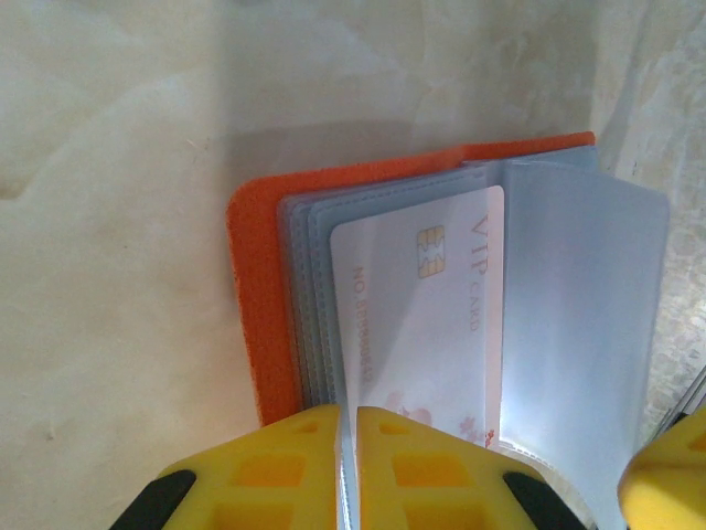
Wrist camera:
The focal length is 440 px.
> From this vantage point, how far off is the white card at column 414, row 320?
10.1 cm
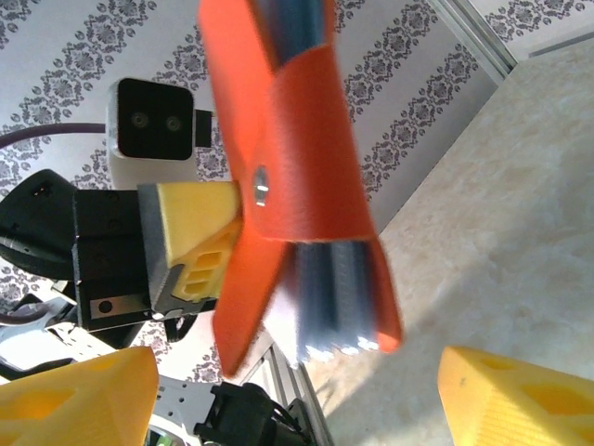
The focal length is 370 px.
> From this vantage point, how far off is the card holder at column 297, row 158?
8.9 cm
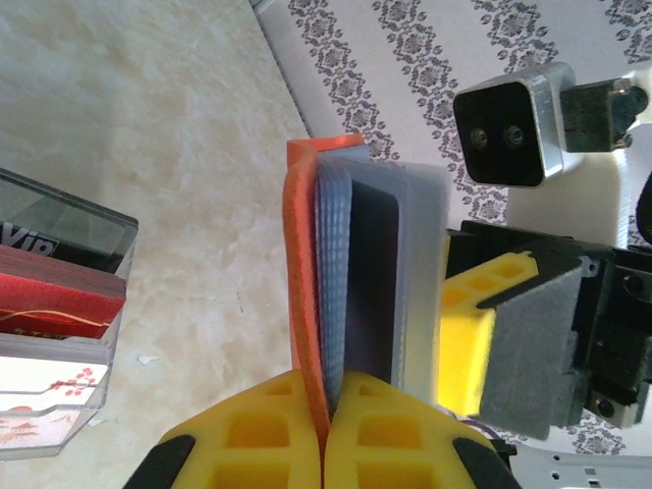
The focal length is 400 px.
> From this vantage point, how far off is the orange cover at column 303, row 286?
6.9 cm
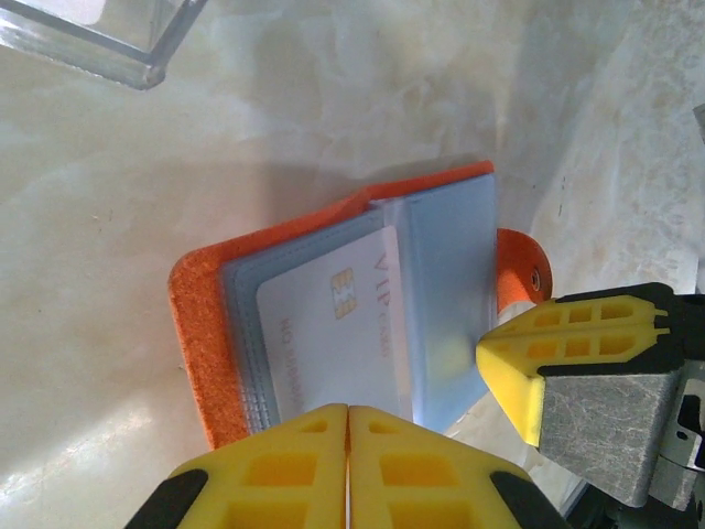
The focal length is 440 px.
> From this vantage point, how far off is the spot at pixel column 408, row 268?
13.4 cm
